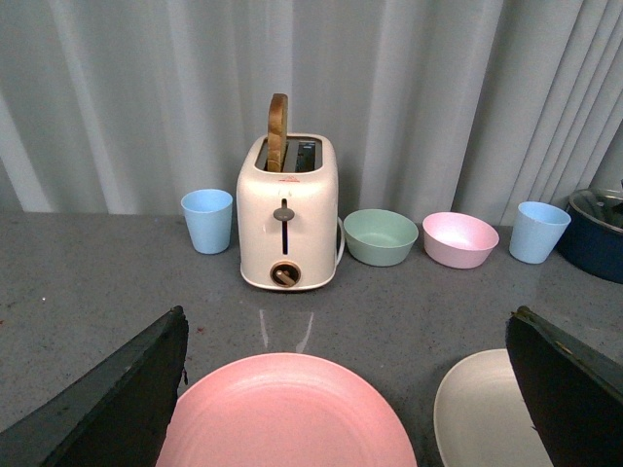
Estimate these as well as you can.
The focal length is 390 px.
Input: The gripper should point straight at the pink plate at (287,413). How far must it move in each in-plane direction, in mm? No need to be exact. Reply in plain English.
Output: In the plane normal to the approach direction, the tool must move to align with the pink plate at (287,413) by 32 millimeters left and 274 millimeters down.
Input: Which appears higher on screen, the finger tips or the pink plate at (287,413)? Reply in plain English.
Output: The finger tips are higher in the picture.
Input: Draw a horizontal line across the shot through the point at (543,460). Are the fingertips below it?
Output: No.
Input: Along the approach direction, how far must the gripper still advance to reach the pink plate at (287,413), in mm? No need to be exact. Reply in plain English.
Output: The forward offset of the pink plate at (287,413) from the gripper's fingertips along the gripper's axis is 170 millimeters.
